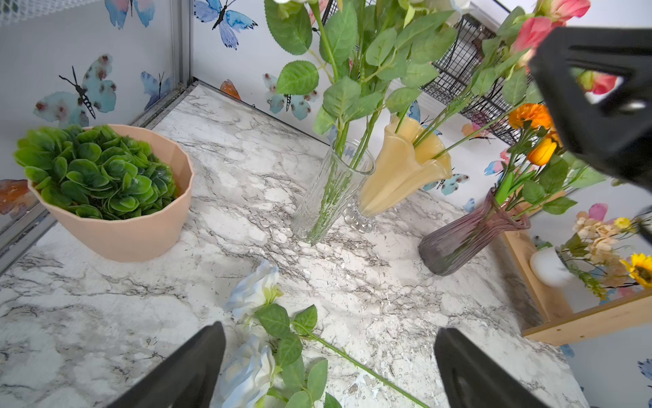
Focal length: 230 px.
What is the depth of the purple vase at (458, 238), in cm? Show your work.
True size ≈ 19.7 cm
Endpoints: (423, 260), (505, 211)
Size in the image = √((505 - 423)² + (260 - 211)²) = 96 px
Depth = focal length · true size / size in the image = 230 · 19.7 / 96 = 47.2 cm
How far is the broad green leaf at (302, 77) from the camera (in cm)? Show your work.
True size ≈ 4.5 cm
Endpoints: (278, 77), (318, 77)
Size in the image = 318 - 278 = 40 px
Depth = focal length · true size / size in the image = 230 · 4.5 / 40 = 25.9 cm
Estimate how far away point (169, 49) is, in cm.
52.0
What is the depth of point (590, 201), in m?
0.727
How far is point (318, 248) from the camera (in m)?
0.460
